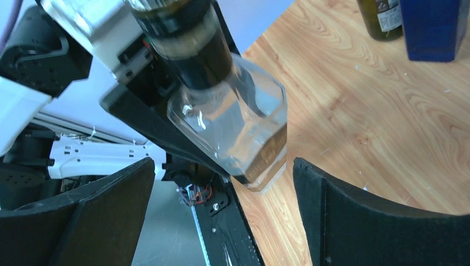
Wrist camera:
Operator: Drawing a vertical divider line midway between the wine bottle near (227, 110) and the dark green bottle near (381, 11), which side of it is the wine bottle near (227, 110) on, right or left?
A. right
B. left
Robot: B.
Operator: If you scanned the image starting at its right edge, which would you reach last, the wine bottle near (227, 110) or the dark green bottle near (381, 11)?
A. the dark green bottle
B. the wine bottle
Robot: B.
